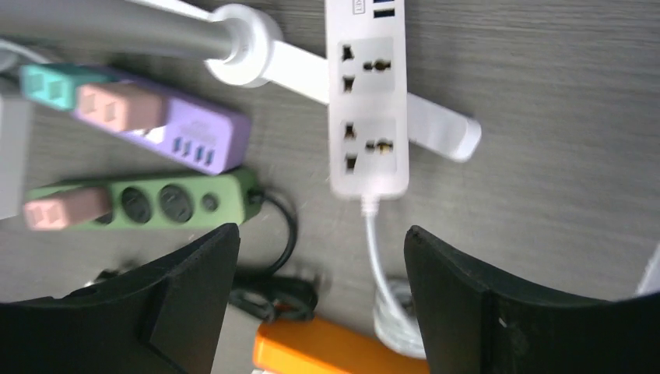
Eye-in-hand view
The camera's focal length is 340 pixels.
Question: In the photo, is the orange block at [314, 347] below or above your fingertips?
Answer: Below

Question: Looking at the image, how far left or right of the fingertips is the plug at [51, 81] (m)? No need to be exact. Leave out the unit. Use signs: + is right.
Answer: -0.19

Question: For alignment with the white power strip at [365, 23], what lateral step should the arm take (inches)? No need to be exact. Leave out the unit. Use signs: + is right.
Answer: 1

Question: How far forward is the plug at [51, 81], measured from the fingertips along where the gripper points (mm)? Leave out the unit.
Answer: 132

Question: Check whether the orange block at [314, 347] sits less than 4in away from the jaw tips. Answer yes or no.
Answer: No

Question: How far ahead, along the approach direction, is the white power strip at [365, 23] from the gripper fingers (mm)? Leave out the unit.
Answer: 127

